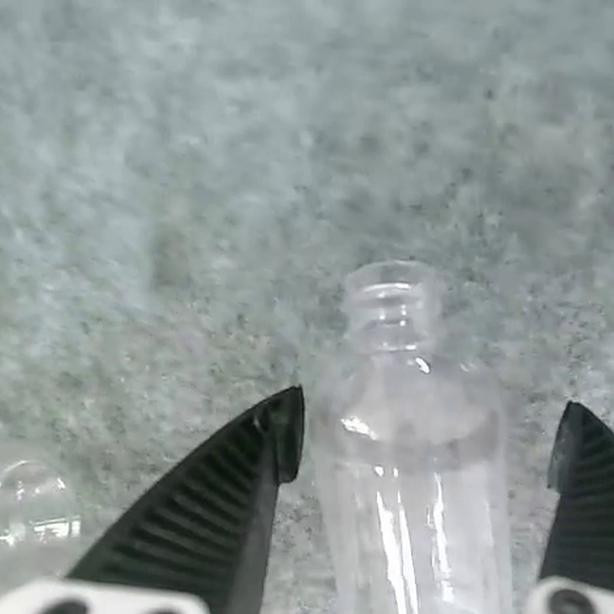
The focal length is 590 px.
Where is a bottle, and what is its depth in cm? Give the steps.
Location: (406, 419)
Opposite edges: (310, 449), (504, 442)
Size in pixels = sqrt((504 - 310)^2 + (449 - 442)^2) = 194 px
True size: about 4.9 cm
Depth = focal length * true size / size in pixels = 590 * 4.9 / 194 = 14.9 cm
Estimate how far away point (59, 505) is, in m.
0.162
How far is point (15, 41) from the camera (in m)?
0.117
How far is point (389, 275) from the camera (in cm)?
13.5
